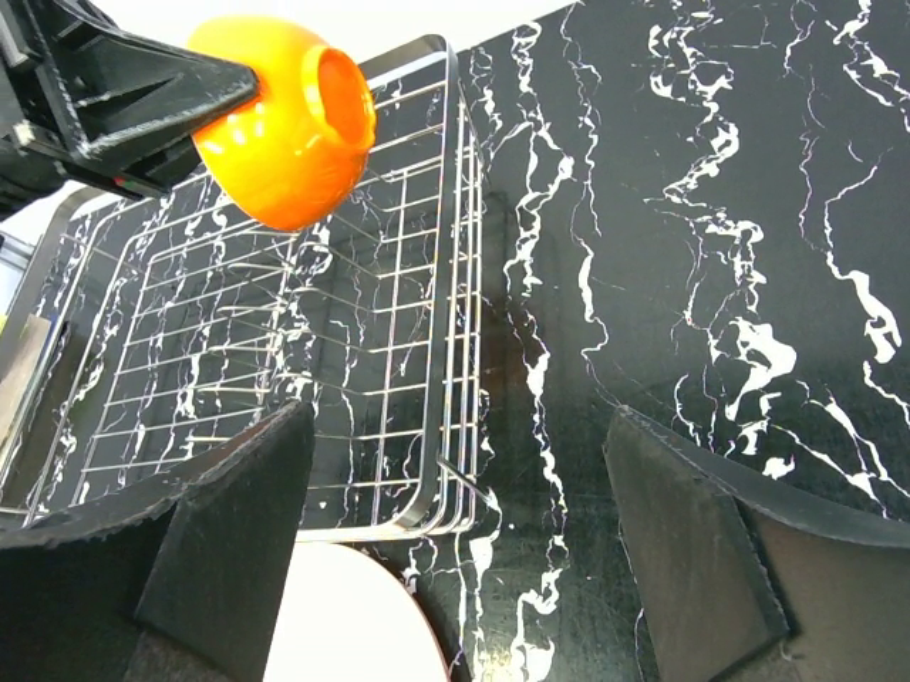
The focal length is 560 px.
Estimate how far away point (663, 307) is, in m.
0.33
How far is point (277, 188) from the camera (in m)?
0.27
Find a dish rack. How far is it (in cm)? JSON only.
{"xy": [349, 316], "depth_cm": 43.9}
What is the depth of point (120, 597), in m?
0.07
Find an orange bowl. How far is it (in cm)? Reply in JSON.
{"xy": [286, 155], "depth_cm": 26.6}
